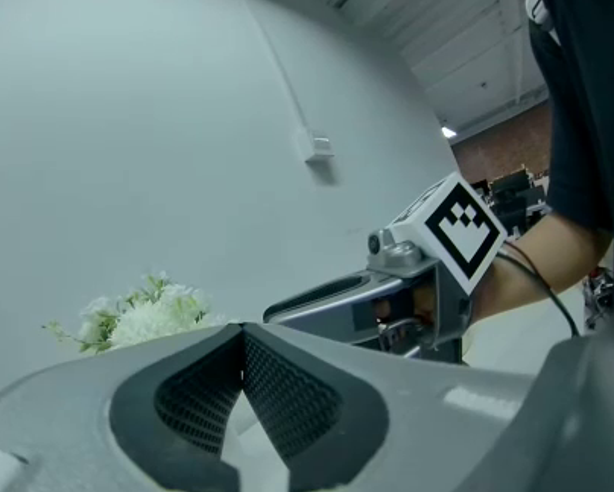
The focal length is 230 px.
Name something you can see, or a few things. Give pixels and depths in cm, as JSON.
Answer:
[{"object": "flowers", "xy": [139, 318], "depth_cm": 14.3}]

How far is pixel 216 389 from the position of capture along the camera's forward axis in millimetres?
87

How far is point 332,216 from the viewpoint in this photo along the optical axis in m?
0.574

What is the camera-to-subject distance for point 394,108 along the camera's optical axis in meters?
0.917

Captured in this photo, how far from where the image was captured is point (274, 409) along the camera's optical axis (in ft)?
0.295

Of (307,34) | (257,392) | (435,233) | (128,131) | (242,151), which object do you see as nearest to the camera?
(257,392)

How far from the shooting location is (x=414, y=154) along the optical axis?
0.941m

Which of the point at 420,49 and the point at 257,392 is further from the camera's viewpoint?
the point at 420,49

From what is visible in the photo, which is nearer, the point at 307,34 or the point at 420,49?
the point at 307,34

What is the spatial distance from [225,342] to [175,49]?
0.619 meters

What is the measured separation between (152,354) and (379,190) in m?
0.743

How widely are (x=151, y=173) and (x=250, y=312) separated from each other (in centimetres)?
31.5

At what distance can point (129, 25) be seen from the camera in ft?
0.924

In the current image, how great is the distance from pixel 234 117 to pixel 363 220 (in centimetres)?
43.5

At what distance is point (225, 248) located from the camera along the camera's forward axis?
0.403m

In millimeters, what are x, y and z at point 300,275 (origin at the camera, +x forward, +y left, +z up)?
(496, 14, -64)

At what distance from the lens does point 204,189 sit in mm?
389

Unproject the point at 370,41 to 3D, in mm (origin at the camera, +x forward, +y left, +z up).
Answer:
(972, -404, 1070)
